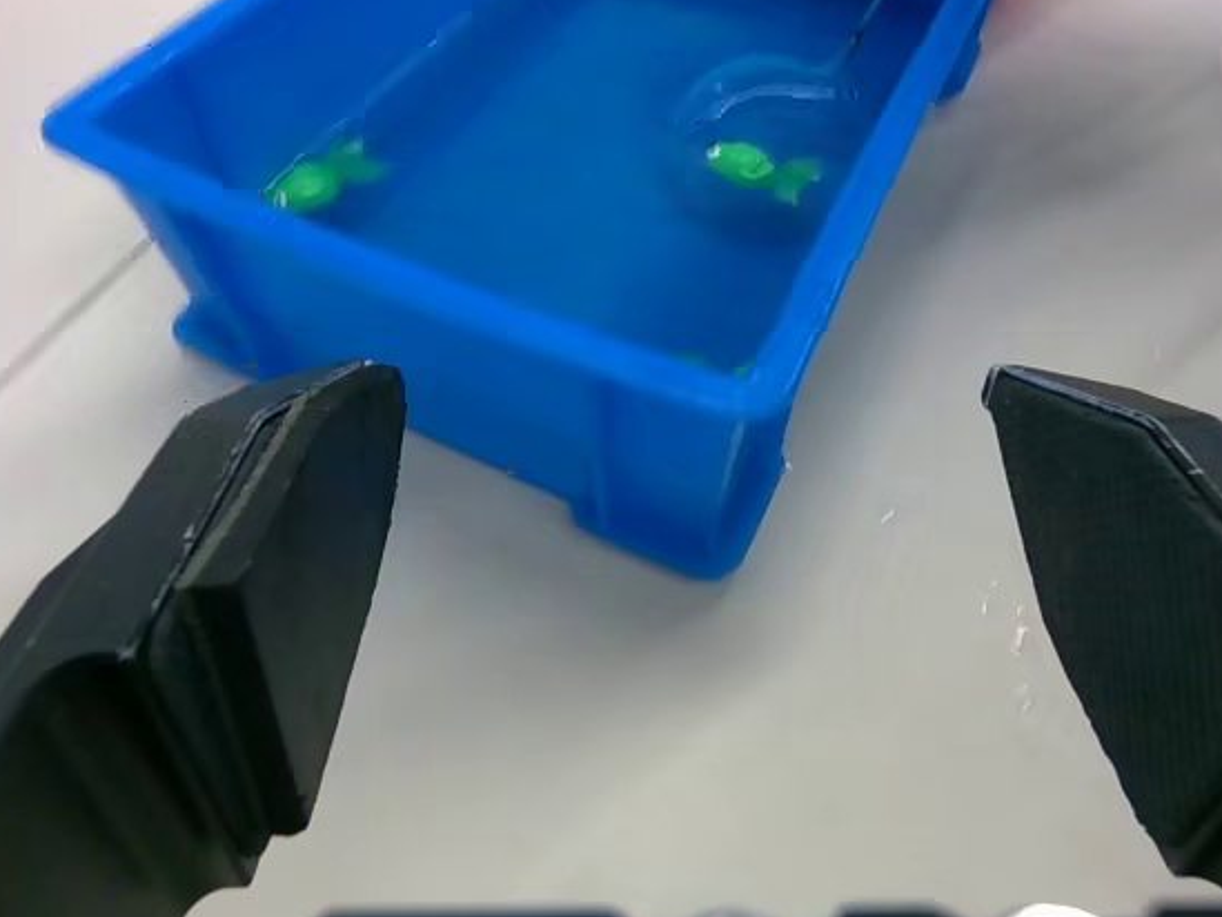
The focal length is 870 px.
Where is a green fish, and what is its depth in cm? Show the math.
Pixel: (742, 161)
Opposite edges: (707, 151), (807, 184)
Span in pixels = √((807 − 707)² + (184 − 151)²) = 105 px
Real span ≈ 3.5 cm
Distance from the camera = focal length × real span / span in pixels = 870 × 3.5 / 105 = 29.0 cm
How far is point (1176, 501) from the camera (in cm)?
6.7
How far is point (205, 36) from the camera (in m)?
0.232
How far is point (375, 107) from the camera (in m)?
0.301
